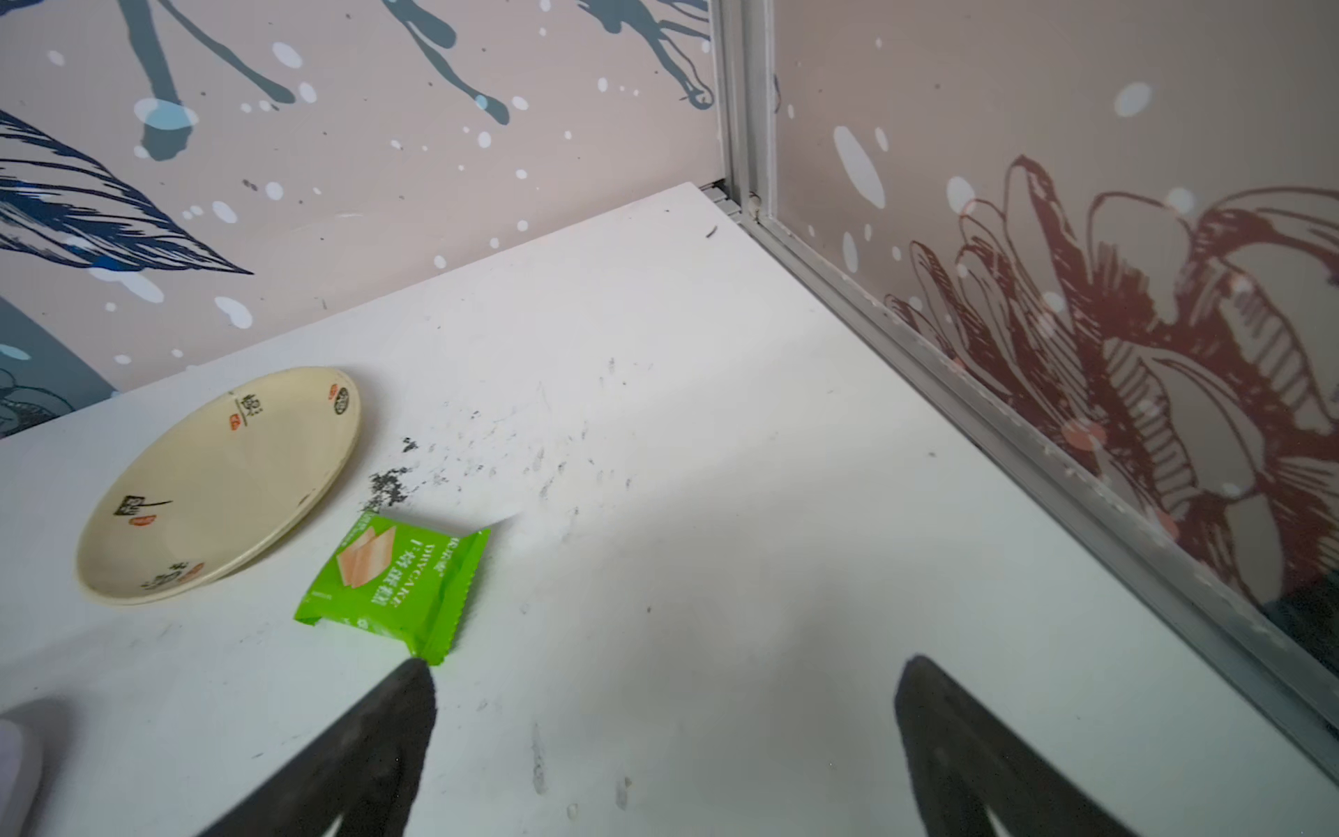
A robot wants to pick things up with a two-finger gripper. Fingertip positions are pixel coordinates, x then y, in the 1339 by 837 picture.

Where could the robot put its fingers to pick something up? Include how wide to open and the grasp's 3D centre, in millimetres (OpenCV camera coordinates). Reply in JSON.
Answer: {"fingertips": [[356, 663], [440, 518]], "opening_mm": 65, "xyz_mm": [-123, 76, 218]}

